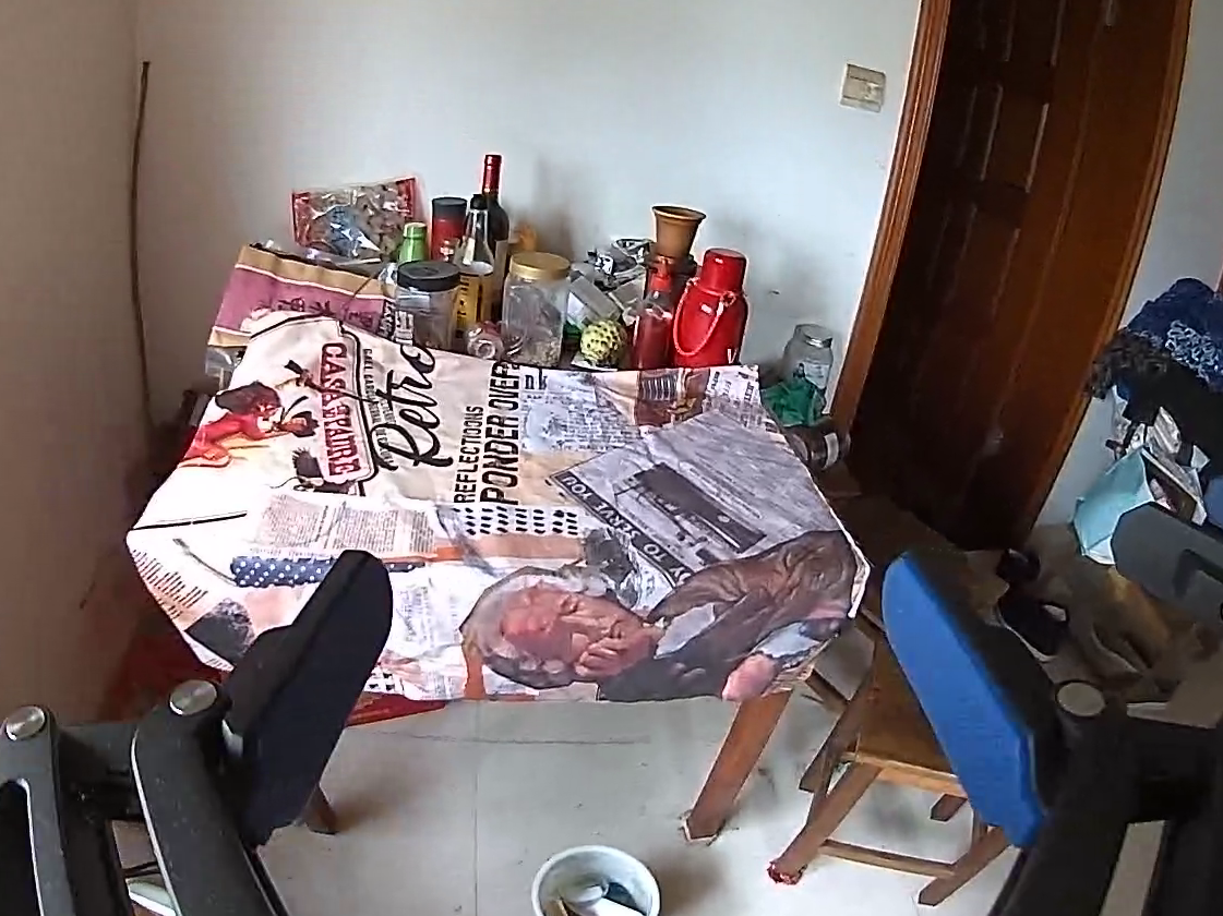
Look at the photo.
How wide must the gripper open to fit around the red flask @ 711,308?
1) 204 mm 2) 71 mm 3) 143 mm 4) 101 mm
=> 4)
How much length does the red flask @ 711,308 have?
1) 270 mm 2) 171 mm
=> 2)
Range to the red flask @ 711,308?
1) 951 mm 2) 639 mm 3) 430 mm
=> 1)
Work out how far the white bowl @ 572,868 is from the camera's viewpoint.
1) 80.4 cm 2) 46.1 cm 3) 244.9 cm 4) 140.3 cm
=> 1)
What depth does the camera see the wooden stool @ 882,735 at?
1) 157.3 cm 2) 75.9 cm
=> 2)
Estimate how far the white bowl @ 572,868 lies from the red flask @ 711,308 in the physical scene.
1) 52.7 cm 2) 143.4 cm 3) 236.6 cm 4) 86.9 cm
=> 4)
